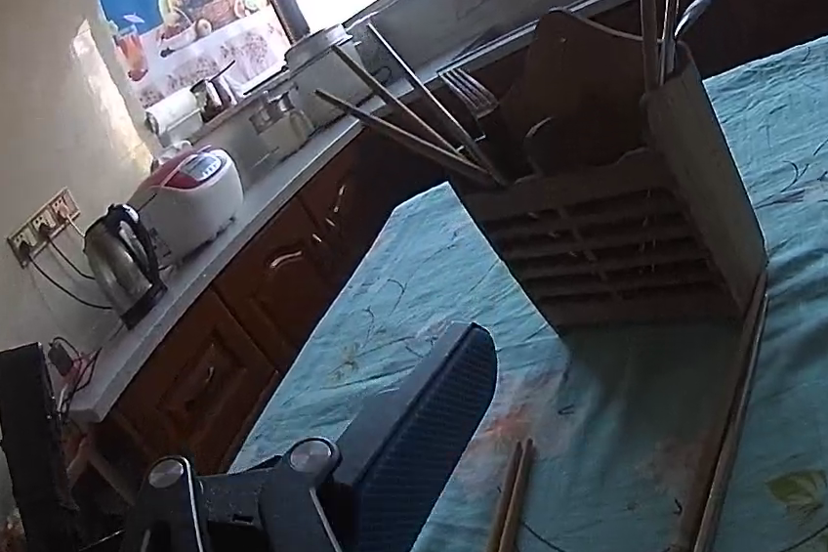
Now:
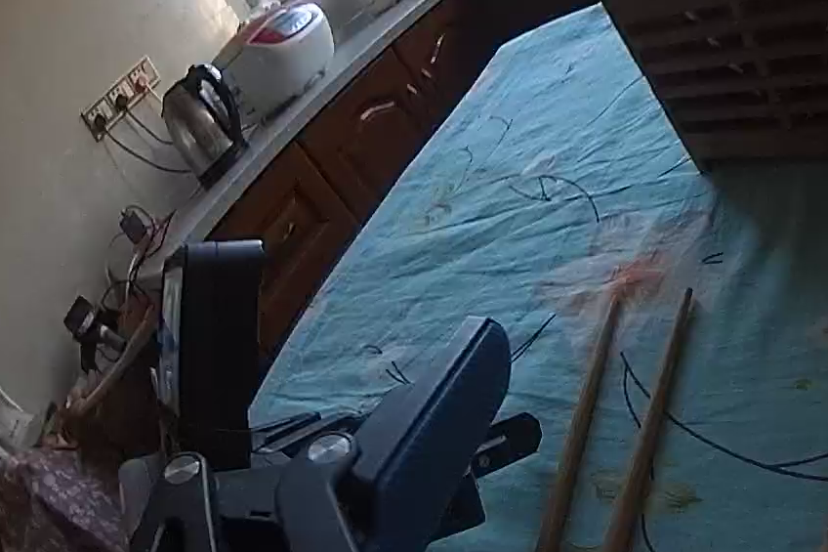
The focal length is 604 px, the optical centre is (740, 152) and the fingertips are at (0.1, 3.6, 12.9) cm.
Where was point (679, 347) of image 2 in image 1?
[539, 481]
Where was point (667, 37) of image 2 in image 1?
[515, 231]
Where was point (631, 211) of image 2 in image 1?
[504, 371]
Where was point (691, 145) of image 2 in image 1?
[547, 314]
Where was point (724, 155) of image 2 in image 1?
[574, 322]
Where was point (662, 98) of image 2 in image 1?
[518, 277]
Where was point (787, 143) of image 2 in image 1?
[622, 311]
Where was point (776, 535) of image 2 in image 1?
out of view
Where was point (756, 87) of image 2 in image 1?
[591, 269]
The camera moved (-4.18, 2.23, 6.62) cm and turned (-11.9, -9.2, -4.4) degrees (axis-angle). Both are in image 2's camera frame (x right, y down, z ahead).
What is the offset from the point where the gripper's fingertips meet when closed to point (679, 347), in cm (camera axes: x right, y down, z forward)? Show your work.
Match in image 1: (539, 481)
Lens distortion: too large to triangulate
Estimated depth ≈ 24.4 cm
Right of the camera ≈ -2.5 cm
Down from the camera ≈ 8.2 cm
From the fingertips = (right, down, depth) - fingertips = (-2.5, 8.2, 24.4) - (0.1, 3.6, 12.9) = (-2.6, 4.6, 11.5) cm
Would the fingertips close on that exact spot? no
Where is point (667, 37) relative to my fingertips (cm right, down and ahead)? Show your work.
Match in image 1: (515, 231)
Lens distortion: too large to triangulate
Estimated depth ≈ 28.6 cm
Right of the camera = (x - centre x) * depth / focal length = (667 - 740) * 28.6 / 604 = -3.5 cm
Down from the camera = (y - centre y) * depth / focal length = (37 - 152) * 28.6 / 604 = -5.4 cm
From the fingertips = (right, down, depth) - fingertips = (-3.5, -5.4, 28.6) - (0.1, 3.6, 12.9) = (-3.6, -9.0, 15.7) cm
Would the fingertips close on that exact spot? no
